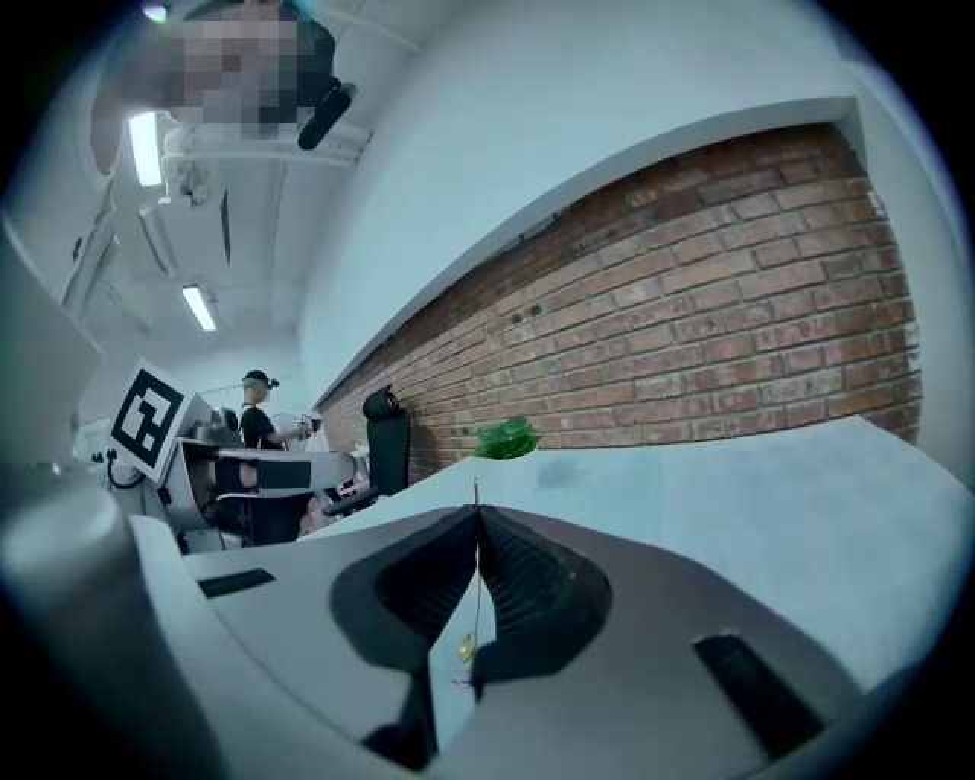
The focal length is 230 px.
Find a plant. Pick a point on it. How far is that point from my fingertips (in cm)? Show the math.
Where the fingertips would meet: at (472, 498), depth ≈ 10.7 cm
Plant: at (512, 439), depth ≈ 48.0 cm
Ahead = object depth - fingertip depth = 48.0 - 10.7 = 37.3 cm
Right of the fingertips ≈ 6.2 cm
Down from the fingertips ≈ 5.1 cm
Distance = √(ahead² + right² + down²) = √(37.3² + 6.2² + 5.1²) = 38.2 cm
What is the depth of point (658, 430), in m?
0.494
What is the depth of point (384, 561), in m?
0.060
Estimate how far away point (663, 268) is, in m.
0.422
